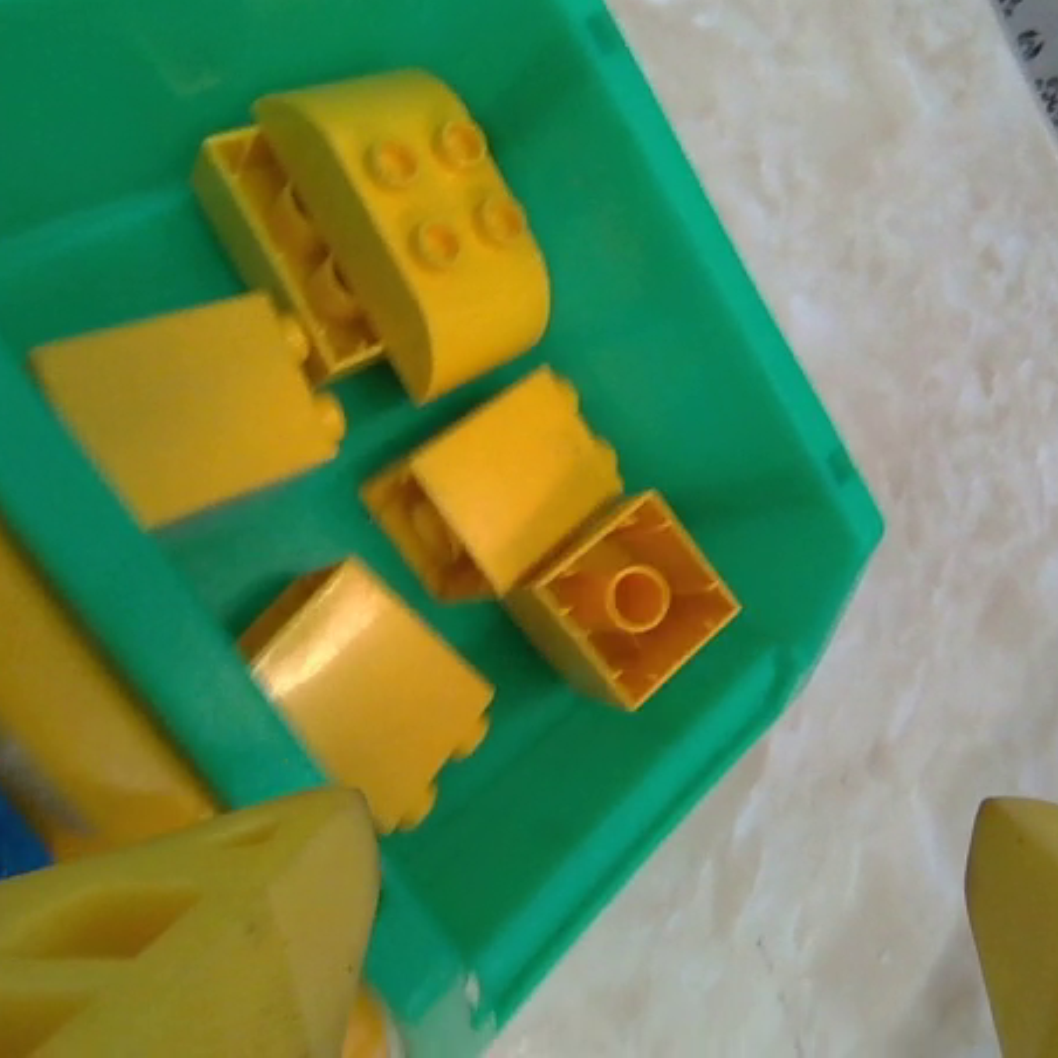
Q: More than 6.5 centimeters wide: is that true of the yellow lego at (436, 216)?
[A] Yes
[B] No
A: B
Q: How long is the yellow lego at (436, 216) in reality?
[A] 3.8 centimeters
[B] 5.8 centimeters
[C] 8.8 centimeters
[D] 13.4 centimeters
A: B
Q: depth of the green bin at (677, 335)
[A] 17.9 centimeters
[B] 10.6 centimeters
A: A
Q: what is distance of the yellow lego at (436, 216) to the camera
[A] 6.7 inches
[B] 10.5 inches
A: A
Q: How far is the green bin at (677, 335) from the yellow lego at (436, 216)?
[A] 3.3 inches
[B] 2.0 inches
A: B
